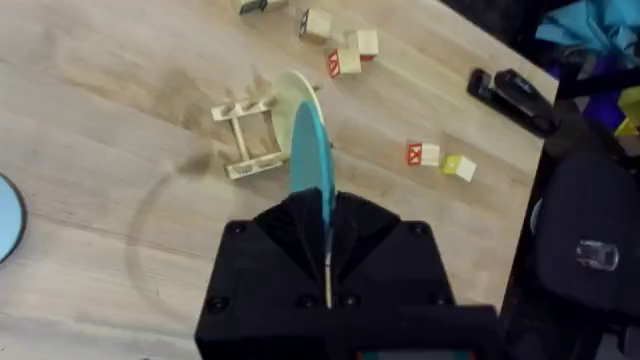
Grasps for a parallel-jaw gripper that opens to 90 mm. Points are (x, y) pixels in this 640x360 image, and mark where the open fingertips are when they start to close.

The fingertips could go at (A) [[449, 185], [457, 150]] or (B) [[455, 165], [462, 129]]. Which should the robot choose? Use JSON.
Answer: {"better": "A", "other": "finger_hits_object"}

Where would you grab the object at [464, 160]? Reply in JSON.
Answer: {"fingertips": [[437, 182], [470, 154]]}

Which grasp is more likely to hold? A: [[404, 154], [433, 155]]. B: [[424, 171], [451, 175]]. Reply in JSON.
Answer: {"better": "A", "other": "finger_hits_object"}

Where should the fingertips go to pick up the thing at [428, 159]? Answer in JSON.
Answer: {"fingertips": [[415, 180], [422, 132]]}

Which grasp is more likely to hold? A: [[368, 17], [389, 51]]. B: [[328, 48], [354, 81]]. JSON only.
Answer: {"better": "B", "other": "misses"}

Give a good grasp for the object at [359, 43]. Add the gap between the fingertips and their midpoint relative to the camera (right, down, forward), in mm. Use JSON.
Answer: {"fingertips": [[340, 19], [363, 82]], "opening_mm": 86, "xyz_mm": [37, -164, 486]}

